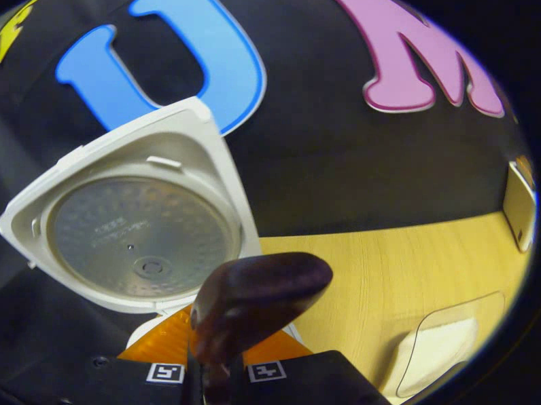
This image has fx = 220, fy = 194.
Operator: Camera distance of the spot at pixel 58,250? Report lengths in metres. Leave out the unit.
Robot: 0.123
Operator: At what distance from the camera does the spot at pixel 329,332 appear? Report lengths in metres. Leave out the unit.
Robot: 0.317
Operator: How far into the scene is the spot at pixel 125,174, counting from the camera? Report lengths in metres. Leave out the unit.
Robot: 0.117
